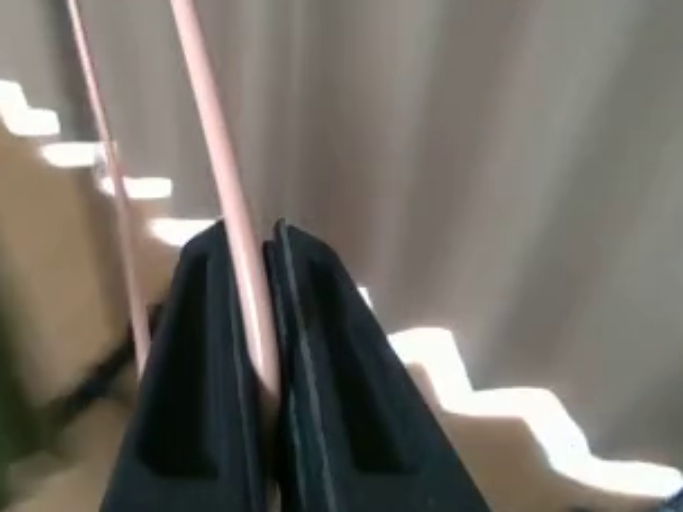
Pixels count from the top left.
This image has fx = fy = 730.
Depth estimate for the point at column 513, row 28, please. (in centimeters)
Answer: It's roughly 77.4 centimeters from the lens.
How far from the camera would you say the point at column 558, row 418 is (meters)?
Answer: 1.153 meters from the camera.
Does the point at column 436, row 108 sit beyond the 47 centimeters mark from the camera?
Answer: yes
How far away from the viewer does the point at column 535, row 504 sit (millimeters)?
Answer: Approximately 1088 millimeters.
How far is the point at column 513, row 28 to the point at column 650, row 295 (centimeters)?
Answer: ~38.5 centimeters
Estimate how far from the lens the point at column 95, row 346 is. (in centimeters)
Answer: Close to 119.7 centimeters.
